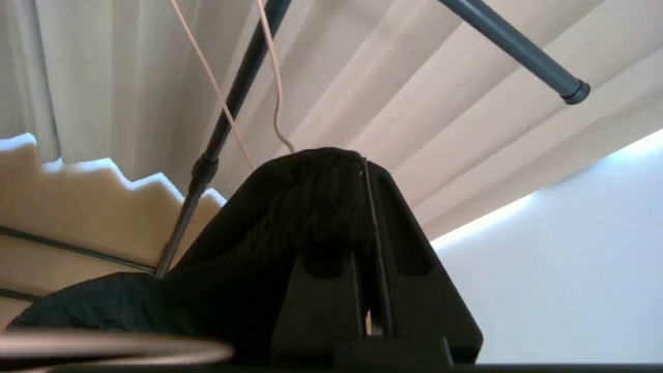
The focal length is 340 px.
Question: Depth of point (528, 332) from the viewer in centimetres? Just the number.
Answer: 96.5

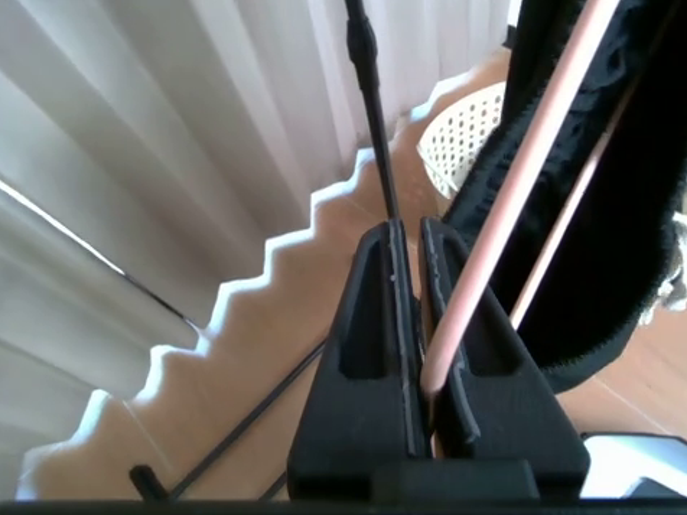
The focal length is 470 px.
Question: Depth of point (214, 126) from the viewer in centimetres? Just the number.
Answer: 102.7

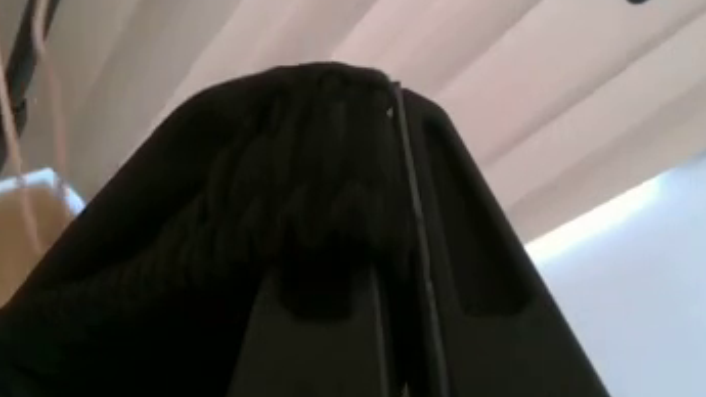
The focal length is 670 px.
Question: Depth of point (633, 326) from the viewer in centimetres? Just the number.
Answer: 113.2

